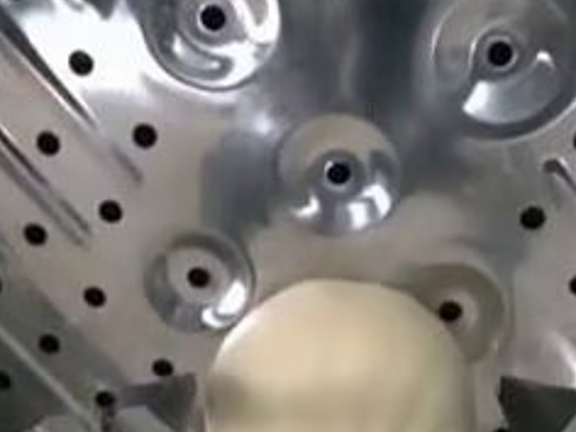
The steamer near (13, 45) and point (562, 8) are 141 millimetres apart.
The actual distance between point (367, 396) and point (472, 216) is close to 59 millimetres.
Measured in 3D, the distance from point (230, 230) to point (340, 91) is 50 millimetres.
